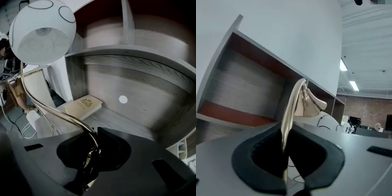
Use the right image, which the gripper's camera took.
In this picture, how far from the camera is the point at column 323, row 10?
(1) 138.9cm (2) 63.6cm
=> 2
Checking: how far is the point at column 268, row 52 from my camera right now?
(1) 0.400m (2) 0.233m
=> 2
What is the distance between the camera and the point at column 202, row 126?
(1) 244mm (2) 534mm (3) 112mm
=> 1
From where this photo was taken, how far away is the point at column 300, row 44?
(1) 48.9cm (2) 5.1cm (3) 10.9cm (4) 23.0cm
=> 1
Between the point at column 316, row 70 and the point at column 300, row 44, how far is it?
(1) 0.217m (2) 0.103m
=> 1
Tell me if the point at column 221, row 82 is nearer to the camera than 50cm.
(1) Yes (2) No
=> 1
